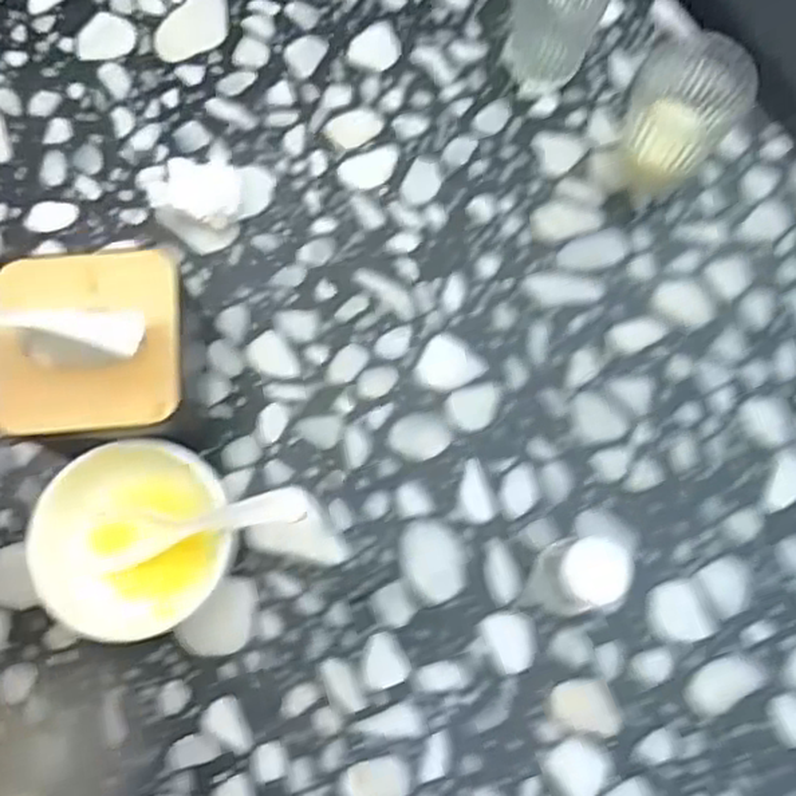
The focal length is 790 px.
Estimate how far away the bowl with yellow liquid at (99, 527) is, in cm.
48.9
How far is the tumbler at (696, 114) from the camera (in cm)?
53.3
